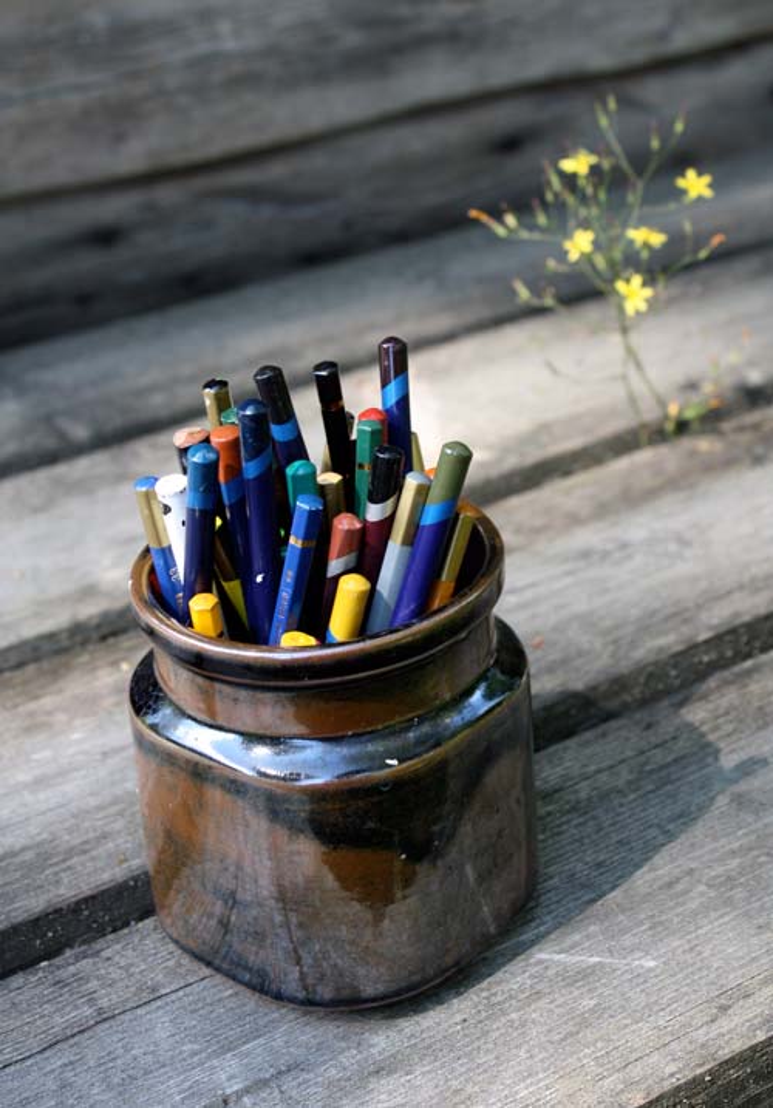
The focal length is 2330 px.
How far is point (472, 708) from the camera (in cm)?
55.6
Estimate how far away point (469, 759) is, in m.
0.55
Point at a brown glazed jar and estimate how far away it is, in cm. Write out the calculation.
Position in the image: (339, 796)
Opposite edges: (153, 880), (529, 708)
Span in the image = √((529 - 153)² + (880 - 708)²) = 413 px
Real span ≈ 9.8 cm
Distance from the camera = focal length · real span / span in the image = 2330 · 9.8 / 413 = 55.3 cm
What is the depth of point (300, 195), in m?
1.05
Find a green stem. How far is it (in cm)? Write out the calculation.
Position in the image: (640, 367)
Opposite edges: (619, 309), (665, 418)
Span in the image = √((665 - 619)² + (418 - 309)²) = 118 px
Real span ≈ 4.1 cm
Distance from the camera = focal length · real span / span in the image = 2330 · 4.1 / 118 = 81.0 cm
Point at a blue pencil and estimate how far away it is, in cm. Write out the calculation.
Position in the image: (258, 518)
Opposite edges: (255, 401), (265, 642)
Span in the image = √((265 - 255)² + (642 - 401)²) = 241 px
Real span ≈ 5.6 cm
Distance from the camera = focal length · real span / span in the image = 2330 · 5.6 / 241 = 54.1 cm
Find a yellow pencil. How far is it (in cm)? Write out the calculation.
Position in the image: (348, 608)
Opposite edges: (337, 642), (359, 574)
Span in the image = √((359 - 337)² + (642 - 574)²) = 71 px
Real span ≈ 1.6 cm
Distance from the camera = focal length · real span / span in the image = 2330 · 1.6 / 71 = 52.5 cm
